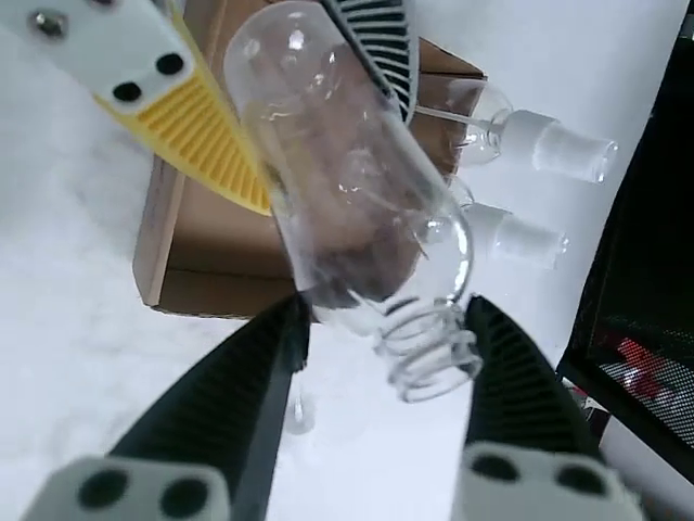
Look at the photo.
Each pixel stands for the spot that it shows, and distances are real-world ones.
Operator: So how far is pixel [234, 460] from pixel [421, 430]?
Robot: Around 35.3 centimeters.
Operator: Pixel [234, 460] is how far from the camera?
Robot: Around 8.3 centimeters.
Operator: Where along the depth axis is pixel [246, 356], counting from the camera?
Robot: Around 10.7 centimeters.
Operator: distance from camera to pixel [206, 432]?
Robot: Around 8.6 centimeters.
Operator: Which of these two is further from the camera: pixel [193, 280], pixel [219, 389]?
Robot: Pixel [193, 280].
Operator: Along the viewing direction, how far away is pixel [421, 430]?
Robot: Around 41.1 centimeters.
Operator: What distance is pixel [238, 497] from the camera at?
Robot: Around 7.8 centimeters.
